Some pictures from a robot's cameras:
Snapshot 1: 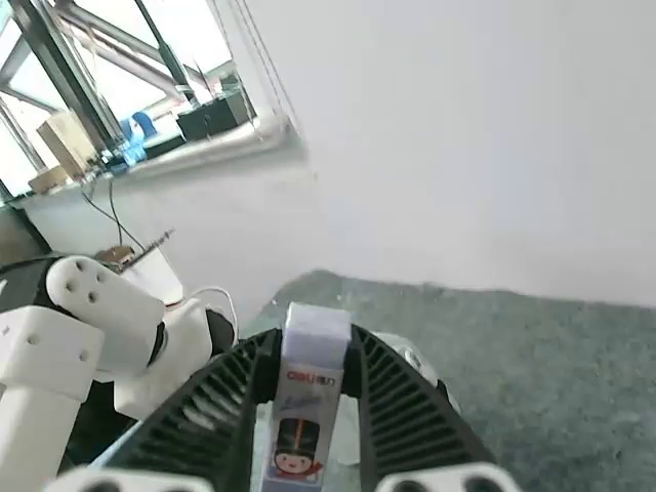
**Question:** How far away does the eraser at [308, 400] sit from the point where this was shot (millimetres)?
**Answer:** 121

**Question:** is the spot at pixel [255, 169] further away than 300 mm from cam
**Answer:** Yep

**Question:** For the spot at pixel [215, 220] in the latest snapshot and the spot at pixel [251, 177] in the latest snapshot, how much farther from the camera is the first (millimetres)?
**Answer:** 152

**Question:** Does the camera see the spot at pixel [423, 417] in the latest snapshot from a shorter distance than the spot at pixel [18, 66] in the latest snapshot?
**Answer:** Yep

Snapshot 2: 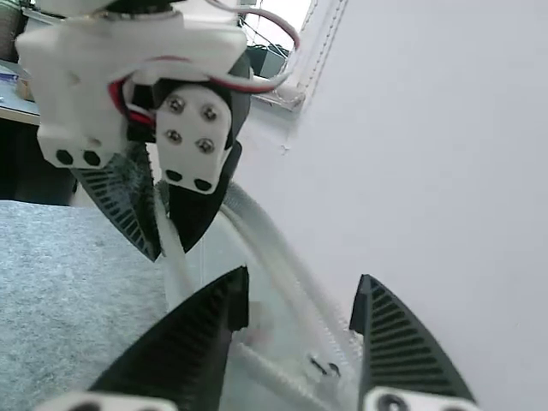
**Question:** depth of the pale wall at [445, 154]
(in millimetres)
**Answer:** 391

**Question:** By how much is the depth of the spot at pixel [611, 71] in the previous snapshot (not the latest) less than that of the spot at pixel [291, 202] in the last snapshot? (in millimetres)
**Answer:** 159

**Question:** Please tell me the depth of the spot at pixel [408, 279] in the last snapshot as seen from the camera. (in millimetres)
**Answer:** 410

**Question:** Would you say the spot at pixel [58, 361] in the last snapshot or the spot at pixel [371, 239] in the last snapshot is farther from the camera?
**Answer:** spot at pixel [371, 239] in the last snapshot

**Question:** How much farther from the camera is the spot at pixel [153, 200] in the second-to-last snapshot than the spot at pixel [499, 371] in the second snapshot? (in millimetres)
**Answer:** 636

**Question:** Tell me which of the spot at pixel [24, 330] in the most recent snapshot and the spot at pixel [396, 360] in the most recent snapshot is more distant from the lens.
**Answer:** spot at pixel [24, 330] in the most recent snapshot

